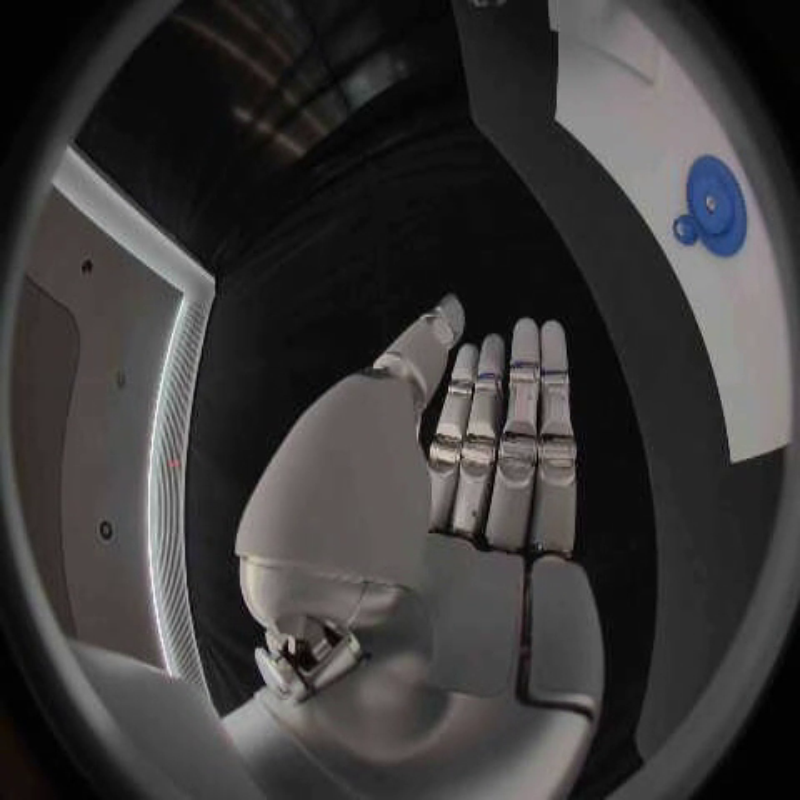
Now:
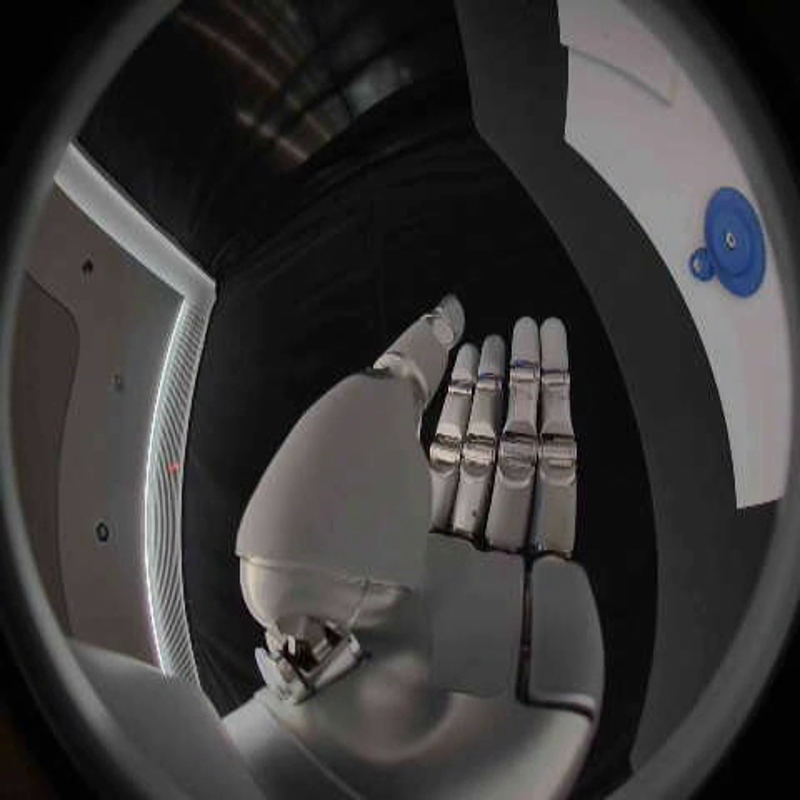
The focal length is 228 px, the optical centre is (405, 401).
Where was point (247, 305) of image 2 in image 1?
[247, 301]
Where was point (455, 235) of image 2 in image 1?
[454, 226]
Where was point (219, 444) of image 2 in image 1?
[221, 439]
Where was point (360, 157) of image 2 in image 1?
[358, 151]
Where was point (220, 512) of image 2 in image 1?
[223, 507]
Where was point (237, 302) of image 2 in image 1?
[237, 298]
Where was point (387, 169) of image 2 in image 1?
[385, 162]
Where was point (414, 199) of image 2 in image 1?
[412, 191]
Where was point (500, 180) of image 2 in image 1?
[498, 172]
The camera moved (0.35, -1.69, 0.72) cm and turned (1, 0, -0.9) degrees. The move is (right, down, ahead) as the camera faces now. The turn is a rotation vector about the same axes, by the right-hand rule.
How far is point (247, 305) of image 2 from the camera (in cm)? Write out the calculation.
Match in image 1: (247, 301)
Lens distortion: too large to triangulate
Depth ≈ 101.4 cm
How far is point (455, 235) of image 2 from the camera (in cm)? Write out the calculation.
Match in image 1: (454, 226)
Lens distortion: too large to triangulate
Depth ≈ 73.7 cm
